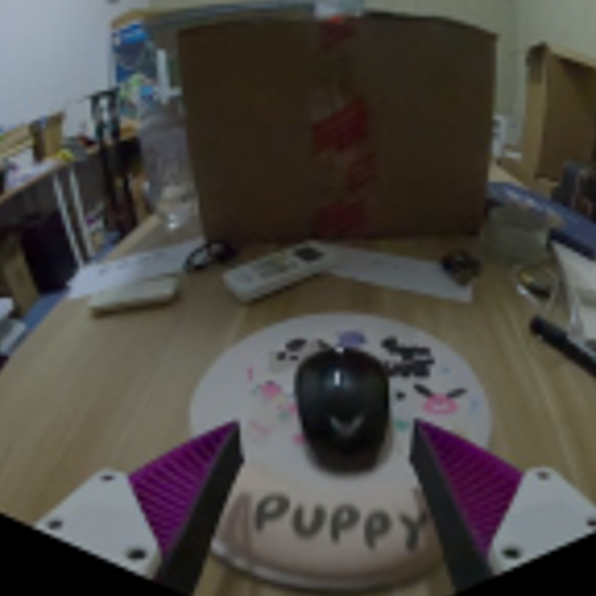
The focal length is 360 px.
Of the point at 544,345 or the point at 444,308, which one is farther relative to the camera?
the point at 444,308

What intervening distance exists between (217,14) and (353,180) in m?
0.307

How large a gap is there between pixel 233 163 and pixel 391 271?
0.246 m

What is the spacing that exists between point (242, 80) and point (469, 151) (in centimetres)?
31.5

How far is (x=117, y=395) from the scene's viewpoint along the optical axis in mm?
290

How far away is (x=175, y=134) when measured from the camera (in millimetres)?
518

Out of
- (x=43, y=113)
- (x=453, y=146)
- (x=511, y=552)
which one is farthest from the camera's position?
(x=43, y=113)

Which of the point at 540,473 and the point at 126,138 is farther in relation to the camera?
the point at 126,138

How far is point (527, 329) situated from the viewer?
317mm

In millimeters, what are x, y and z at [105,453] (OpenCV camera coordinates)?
(-153, 122, 236)

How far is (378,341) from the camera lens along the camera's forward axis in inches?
12.65

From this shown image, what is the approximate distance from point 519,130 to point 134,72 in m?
3.656

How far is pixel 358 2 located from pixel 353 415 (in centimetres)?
392.2

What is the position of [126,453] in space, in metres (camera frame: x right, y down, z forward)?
(-0.134, 0.119, 0.237)

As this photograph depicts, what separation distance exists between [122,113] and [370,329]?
350.8 centimetres

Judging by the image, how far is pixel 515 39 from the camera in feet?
7.949

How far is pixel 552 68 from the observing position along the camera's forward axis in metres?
1.259

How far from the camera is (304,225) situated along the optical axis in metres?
0.496

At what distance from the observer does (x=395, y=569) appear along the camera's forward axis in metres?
0.146

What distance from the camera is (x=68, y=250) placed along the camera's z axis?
1.962 meters

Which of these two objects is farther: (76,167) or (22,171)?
(76,167)

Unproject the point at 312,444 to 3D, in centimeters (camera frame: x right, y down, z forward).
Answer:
(0.9, 10.0, 23.3)

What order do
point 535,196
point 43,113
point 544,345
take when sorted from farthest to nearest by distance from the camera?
point 43,113
point 535,196
point 544,345
